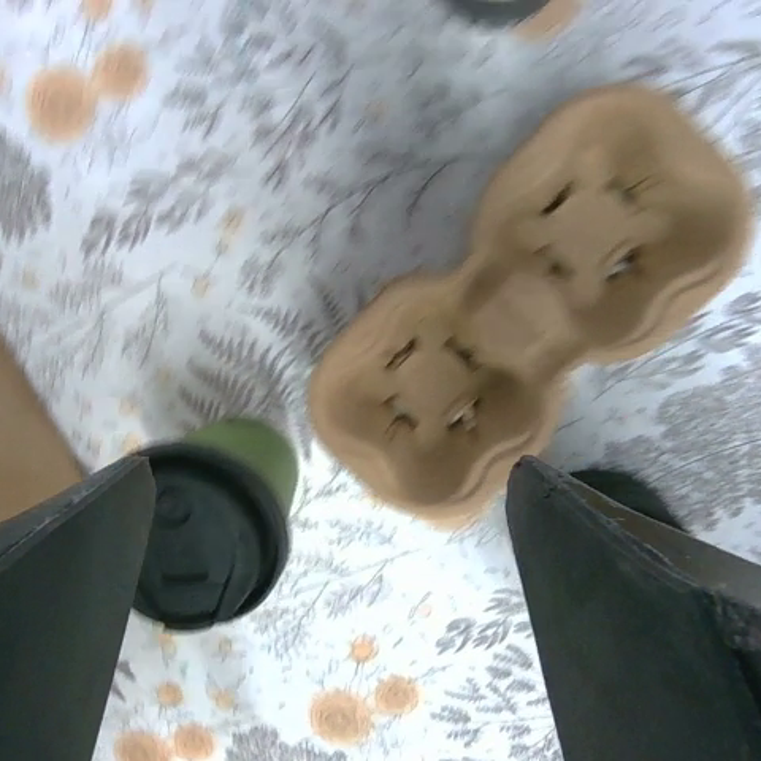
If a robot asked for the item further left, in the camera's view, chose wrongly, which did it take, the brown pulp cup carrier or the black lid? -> The brown pulp cup carrier
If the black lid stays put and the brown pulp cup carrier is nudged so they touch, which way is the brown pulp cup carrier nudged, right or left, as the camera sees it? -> Left
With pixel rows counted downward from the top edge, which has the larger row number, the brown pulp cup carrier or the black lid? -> The black lid
